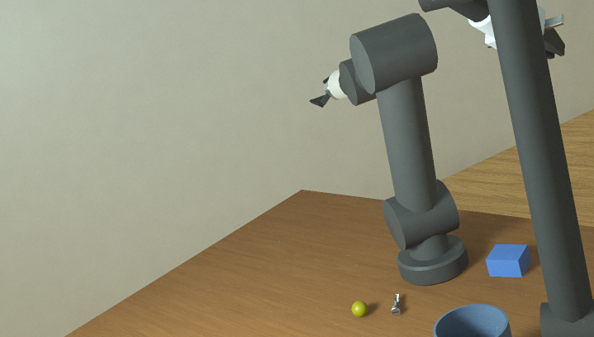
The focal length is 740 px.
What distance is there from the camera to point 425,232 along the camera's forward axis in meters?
1.168

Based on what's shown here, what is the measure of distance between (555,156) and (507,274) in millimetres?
491

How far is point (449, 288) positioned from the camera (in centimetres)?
116.4

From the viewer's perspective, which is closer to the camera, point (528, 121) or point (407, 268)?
point (528, 121)

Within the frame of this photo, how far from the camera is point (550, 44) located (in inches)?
38.65

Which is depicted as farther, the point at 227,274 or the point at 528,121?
the point at 227,274

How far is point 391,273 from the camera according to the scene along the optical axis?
4.150 ft

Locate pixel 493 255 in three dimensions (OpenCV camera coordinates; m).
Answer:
(0.309, 0.136, 1.155)

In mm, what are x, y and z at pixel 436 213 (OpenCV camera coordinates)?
(221, 71, 1164)

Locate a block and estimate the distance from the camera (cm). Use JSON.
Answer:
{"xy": [508, 260], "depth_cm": 112.8}

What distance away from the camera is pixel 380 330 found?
1.113m

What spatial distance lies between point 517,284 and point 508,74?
20.64 inches

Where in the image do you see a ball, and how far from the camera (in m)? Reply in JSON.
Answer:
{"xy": [359, 309], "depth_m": 1.151}

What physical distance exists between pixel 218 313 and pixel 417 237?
0.396 meters

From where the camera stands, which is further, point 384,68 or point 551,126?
point 384,68

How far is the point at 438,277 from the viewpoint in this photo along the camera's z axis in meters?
1.177

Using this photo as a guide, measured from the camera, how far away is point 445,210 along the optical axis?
1166mm

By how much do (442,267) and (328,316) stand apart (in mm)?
200

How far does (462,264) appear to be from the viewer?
1.189m
